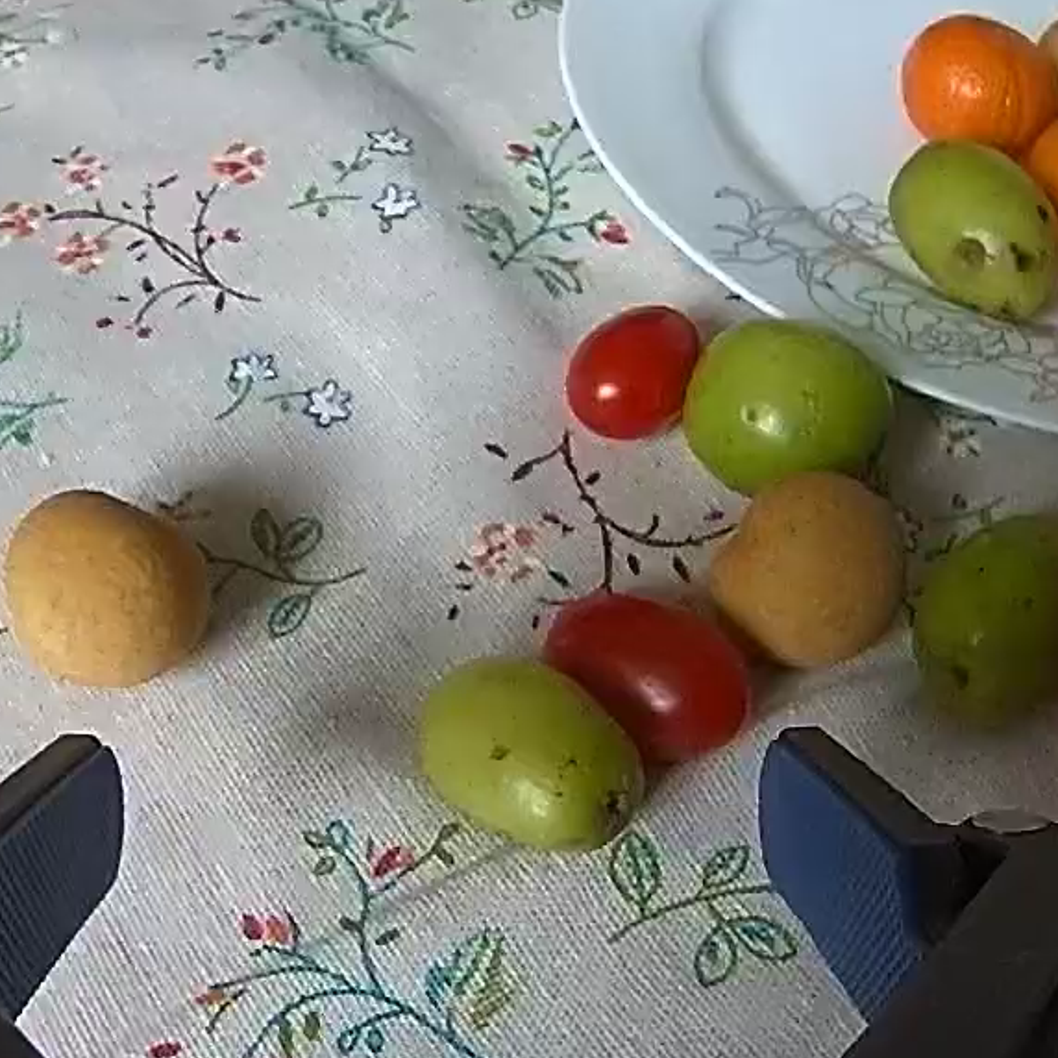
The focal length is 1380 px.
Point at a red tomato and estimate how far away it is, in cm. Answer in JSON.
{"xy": [664, 670], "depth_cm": 18.4}
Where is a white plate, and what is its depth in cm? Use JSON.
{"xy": [737, 28], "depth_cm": 30.0}
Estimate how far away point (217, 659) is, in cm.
20.4
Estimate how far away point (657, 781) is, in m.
0.188
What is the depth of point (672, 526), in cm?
21.9
